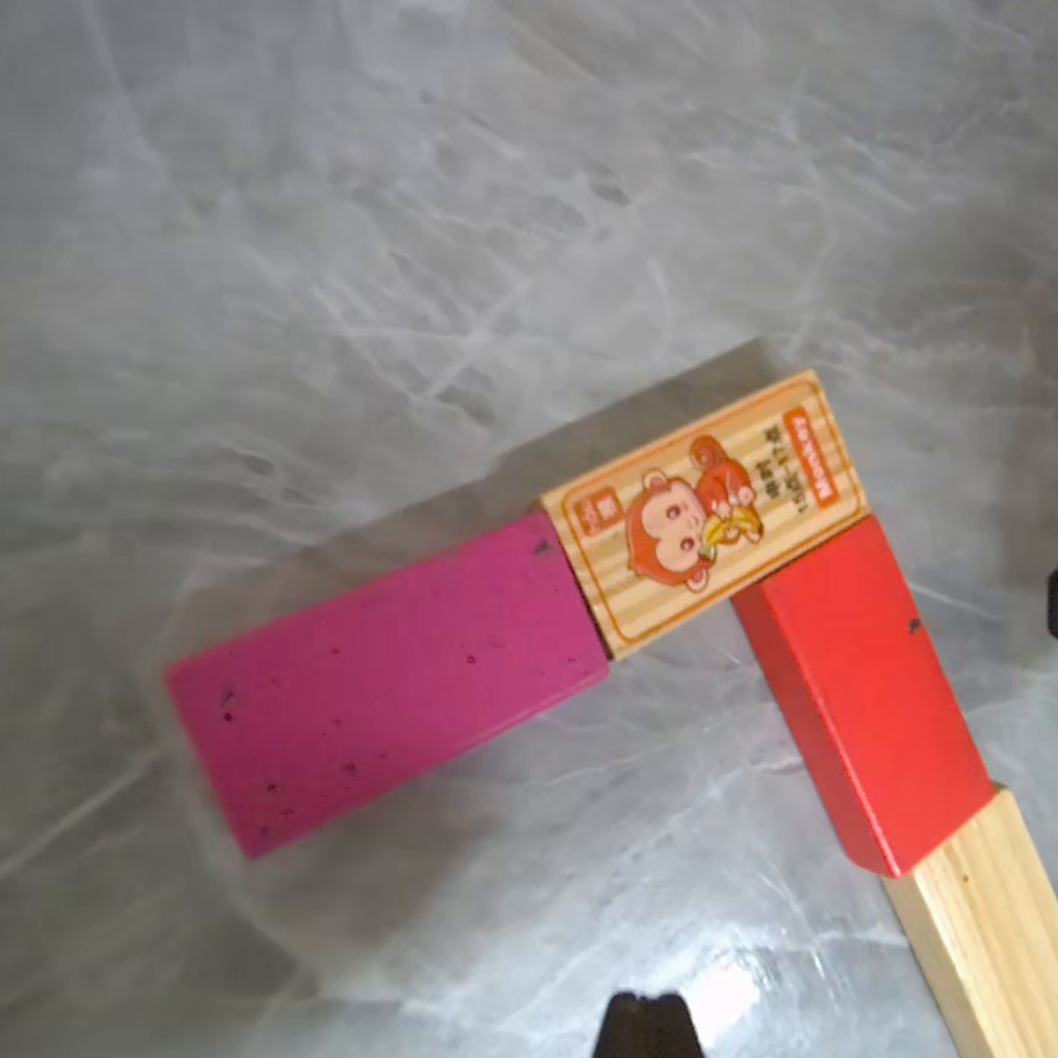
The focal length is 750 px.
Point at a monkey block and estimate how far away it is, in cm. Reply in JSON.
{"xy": [707, 515], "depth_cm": 13.4}
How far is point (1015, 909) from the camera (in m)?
0.154
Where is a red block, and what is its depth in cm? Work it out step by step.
Location: (861, 697)
Opposite edges: (803, 557), (935, 848)
Size in pixels = sqrt((935 - 803)^2 + (848 - 557)^2) = 320 px
Actual size: about 6.0 cm
Depth = focal length * actual size / size in pixels = 750 * 6.0 / 320 = 14.1 cm
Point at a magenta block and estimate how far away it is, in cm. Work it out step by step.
Location: (388, 681)
Opposite edges: (352, 590), (431, 769)
Size in pixels = sqrt((431 - 352)^2 + (769 - 590)^2) = 196 px
Actual size: about 2.8 cm
Depth = focal length * actual size / size in pixels = 750 * 2.8 / 196 = 10.7 cm
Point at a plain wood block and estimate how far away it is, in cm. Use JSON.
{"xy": [1001, 952], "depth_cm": 15.2}
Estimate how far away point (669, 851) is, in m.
0.144
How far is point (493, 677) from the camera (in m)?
0.119
